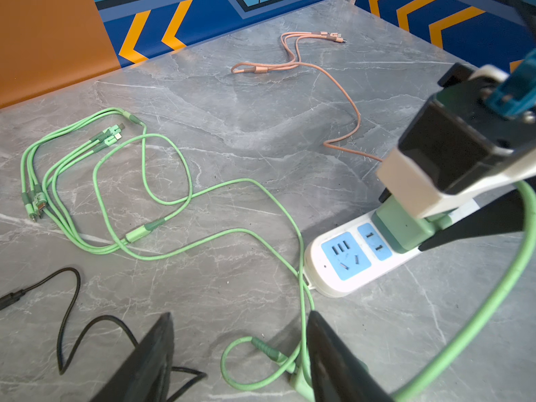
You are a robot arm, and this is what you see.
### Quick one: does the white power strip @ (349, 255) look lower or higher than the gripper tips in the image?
Higher.

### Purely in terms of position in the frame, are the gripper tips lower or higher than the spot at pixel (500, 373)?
Higher.

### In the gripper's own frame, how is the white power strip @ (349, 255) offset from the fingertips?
Right 0.098 metres, down 0.053 metres, forward 0.100 metres.

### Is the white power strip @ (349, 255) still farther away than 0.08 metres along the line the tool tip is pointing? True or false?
True.

